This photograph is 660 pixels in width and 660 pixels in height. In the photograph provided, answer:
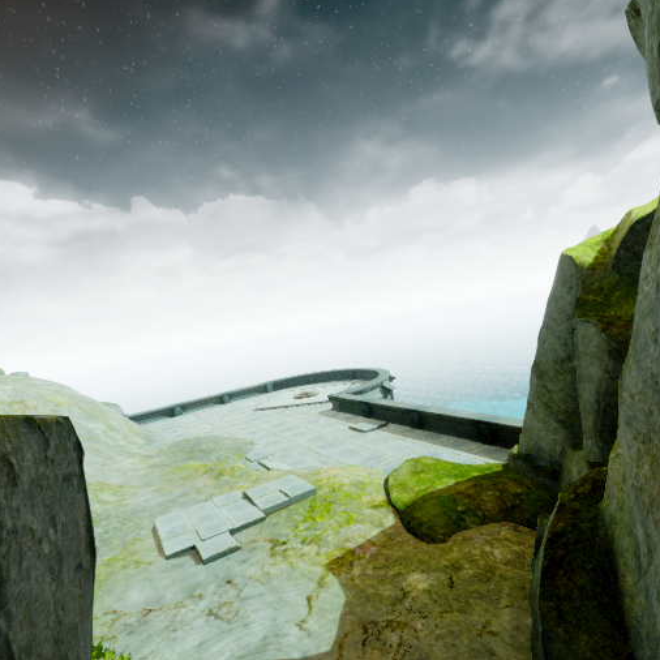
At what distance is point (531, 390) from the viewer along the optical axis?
10272 mm

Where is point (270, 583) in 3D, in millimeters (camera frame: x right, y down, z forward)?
(-1116, 4794, 7616)

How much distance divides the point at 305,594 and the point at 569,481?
227 inches

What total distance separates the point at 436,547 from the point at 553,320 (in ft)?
18.4

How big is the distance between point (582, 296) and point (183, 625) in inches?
376

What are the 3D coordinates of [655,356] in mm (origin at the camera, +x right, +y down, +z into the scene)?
(3061, 266, 3927)

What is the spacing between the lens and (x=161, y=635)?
269 inches

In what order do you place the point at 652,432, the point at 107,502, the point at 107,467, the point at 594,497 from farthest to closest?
1. the point at 107,467
2. the point at 107,502
3. the point at 594,497
4. the point at 652,432

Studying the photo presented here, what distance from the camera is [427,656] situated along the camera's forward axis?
17.8 feet

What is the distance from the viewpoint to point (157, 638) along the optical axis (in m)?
6.81

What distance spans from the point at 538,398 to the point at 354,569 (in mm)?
5827

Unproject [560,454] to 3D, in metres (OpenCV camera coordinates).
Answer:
(5.12, 2.80, 9.17)

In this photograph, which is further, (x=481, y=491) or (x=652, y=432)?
(x=481, y=491)

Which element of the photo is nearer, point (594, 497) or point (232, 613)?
point (594, 497)

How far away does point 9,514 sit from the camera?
5.11 ft

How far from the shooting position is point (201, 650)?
6208 millimetres

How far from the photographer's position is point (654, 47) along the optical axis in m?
5.22

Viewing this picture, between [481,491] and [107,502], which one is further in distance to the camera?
[107,502]

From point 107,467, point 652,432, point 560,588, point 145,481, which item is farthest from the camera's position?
point 107,467

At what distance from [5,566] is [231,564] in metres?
8.23

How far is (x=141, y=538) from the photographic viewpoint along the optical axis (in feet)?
34.0

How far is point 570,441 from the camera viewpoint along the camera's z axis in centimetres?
888

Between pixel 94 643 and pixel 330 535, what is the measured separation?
15.1ft
